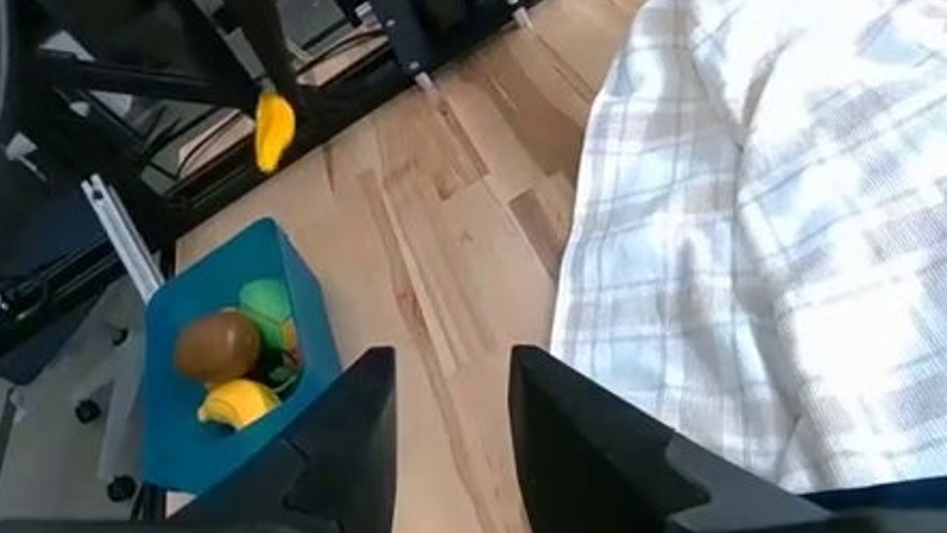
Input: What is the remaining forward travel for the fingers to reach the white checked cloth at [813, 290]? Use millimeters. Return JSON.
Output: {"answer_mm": 209}
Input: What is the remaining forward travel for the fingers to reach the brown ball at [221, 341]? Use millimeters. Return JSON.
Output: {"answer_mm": 330}
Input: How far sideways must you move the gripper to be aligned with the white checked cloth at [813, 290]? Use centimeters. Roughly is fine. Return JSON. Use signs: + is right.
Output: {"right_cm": 19}
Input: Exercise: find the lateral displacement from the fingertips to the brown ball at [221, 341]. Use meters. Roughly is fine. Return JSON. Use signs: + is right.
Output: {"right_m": -0.13}
